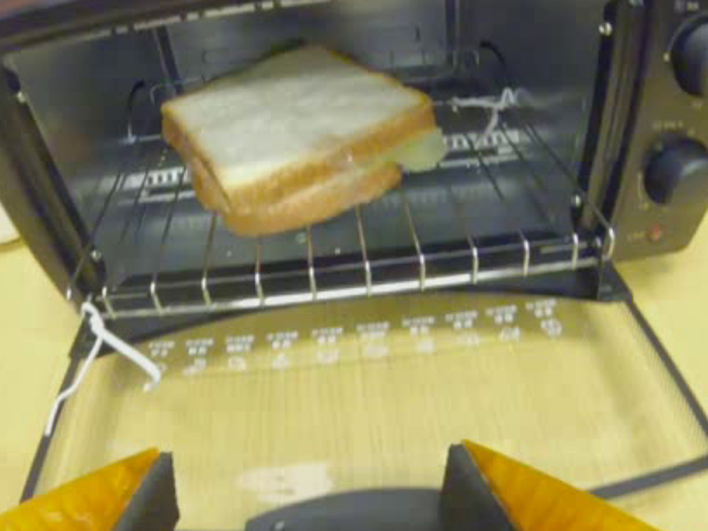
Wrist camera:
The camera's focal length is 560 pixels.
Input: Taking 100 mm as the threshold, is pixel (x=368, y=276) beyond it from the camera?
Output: Yes
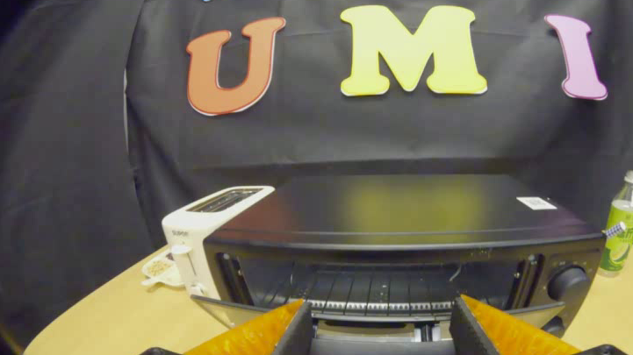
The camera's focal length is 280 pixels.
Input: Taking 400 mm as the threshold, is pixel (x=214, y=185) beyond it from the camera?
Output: Yes
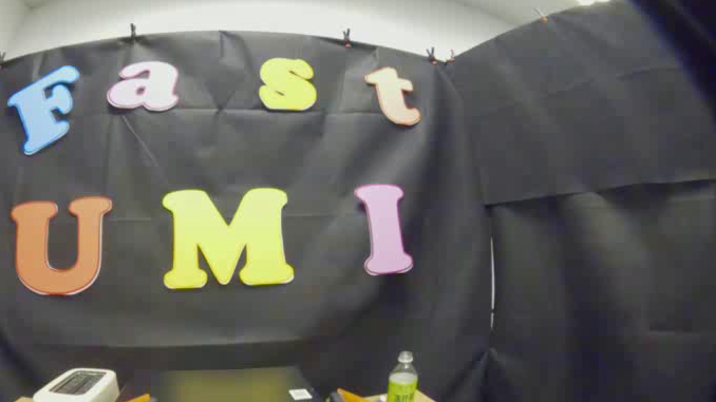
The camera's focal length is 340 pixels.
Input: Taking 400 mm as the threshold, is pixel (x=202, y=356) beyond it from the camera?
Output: Yes
